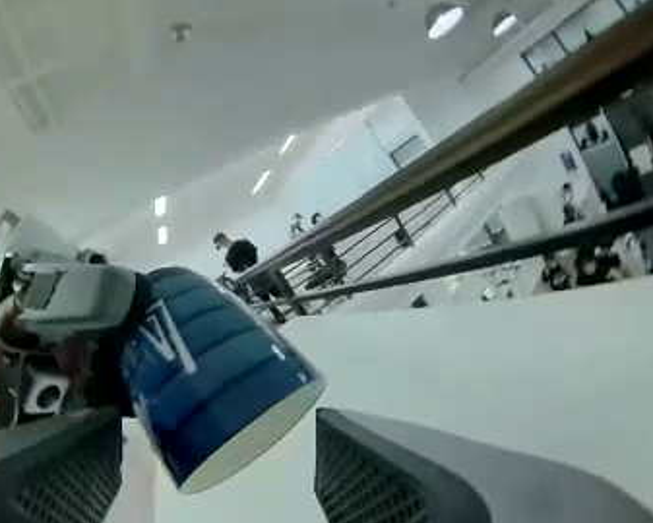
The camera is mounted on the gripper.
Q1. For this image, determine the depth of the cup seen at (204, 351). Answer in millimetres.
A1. 95 mm, roughly.

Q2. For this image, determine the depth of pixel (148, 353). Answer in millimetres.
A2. 95 mm, roughly.

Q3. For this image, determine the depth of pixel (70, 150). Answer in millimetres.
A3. 1924 mm, roughly.

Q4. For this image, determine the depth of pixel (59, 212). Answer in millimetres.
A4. 2052 mm, roughly.

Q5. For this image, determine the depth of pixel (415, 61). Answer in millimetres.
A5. 4376 mm, roughly.

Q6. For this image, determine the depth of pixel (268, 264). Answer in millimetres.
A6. 1352 mm, roughly.

